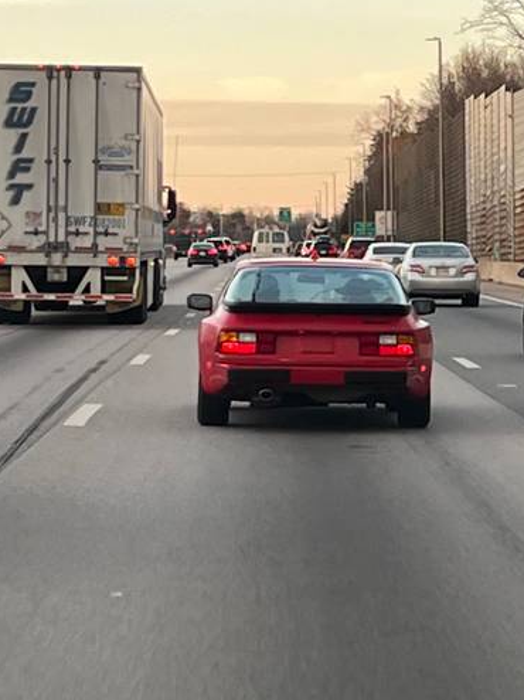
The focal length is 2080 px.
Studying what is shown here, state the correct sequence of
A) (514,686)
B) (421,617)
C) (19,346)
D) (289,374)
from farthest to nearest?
1. (19,346)
2. (289,374)
3. (421,617)
4. (514,686)

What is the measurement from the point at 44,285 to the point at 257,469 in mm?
20498

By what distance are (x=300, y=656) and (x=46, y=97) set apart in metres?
25.4

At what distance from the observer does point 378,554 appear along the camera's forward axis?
983 centimetres

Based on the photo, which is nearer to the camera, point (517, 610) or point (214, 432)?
point (517, 610)

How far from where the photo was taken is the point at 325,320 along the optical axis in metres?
15.7

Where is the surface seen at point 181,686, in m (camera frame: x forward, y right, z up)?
(6.82, -0.26, -1.11)

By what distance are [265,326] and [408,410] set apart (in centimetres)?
143

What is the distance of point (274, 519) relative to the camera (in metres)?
11.1

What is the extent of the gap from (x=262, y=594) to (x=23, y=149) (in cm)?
2419

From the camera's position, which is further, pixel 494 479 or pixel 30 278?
pixel 30 278

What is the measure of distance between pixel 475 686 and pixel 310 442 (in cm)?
858

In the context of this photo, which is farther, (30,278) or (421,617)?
(30,278)

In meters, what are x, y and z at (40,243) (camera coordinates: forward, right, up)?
(32.66, -3.46, 1.67)

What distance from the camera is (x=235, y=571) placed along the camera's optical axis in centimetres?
929

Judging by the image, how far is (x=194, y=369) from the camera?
78.5 feet

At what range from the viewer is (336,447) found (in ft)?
49.5

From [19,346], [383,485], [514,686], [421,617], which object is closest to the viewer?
[514,686]

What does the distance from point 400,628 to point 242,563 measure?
1.78m

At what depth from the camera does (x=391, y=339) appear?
1572 centimetres

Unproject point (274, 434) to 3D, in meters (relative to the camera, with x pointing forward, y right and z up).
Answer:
(16.03, 0.09, -0.65)

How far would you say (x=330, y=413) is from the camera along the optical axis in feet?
59.2

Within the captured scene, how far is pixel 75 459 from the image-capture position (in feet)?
46.3
